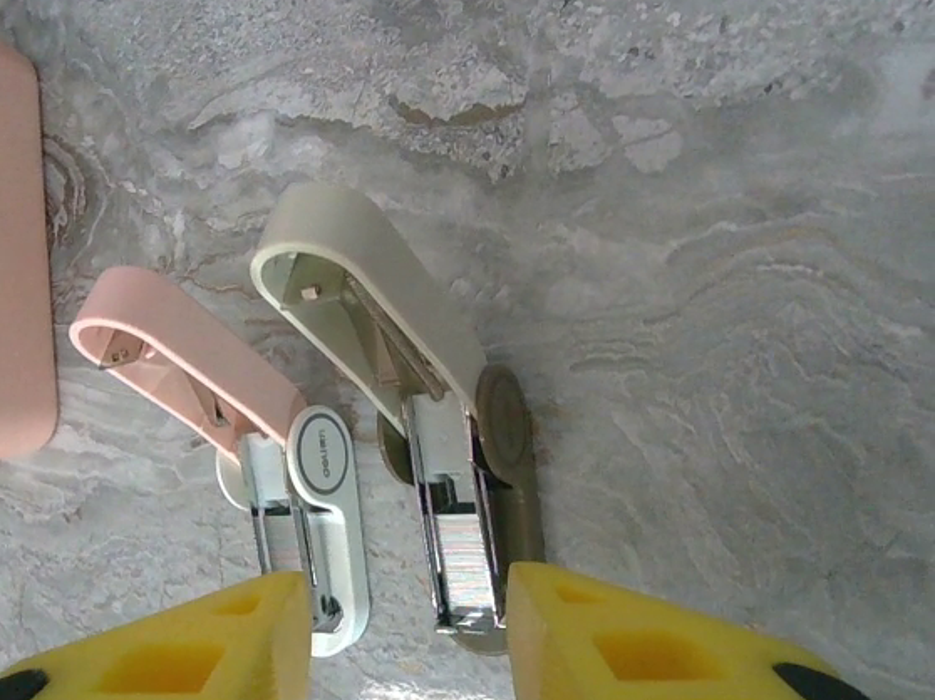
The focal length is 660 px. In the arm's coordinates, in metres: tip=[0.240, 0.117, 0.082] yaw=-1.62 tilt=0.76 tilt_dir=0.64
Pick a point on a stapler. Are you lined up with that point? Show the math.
Stapler: at (302, 501)
Going straight down, the gripper lands at: (560, 531)
Gap right in the image ≈ -0.060 m
Gap up in the image ≈ 0.007 m
Image right, in the arm's axes = (cos(yaw), sin(yaw)) = (cos(-1.62), sin(-1.62)) = (-0.049, -0.999)
Image up, in the arm's axes = (-sin(yaw), cos(yaw)) = (0.999, -0.049)
Move = gap right × image right + gap up × image up = -0.060 × (-0.049, -0.999) + 0.007 × (0.999, -0.049) = (0.010, 0.060) m
Target = tip + move = (0.240, 0.117) + (0.010, 0.060) = (0.250, 0.177) m
Distance to move = √(0.010² + 0.060²) = 0.061 m
Lined up (within 0.02 m)? 0.061 ≥ 0.02, so no
